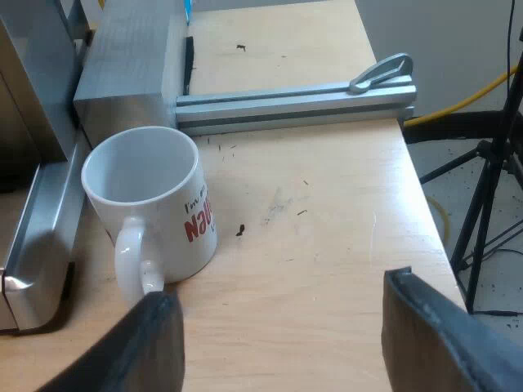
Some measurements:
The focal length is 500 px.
For the empty white mug at pixel [155, 204], the width is 7.6cm.
Judging from the image, the empty white mug at pixel [155, 204] is about 12.1cm long.
Weighing the table at pixel [310, 245] against the empty white mug at pixel [155, 204] for camera distance, the nearer is the empty white mug.
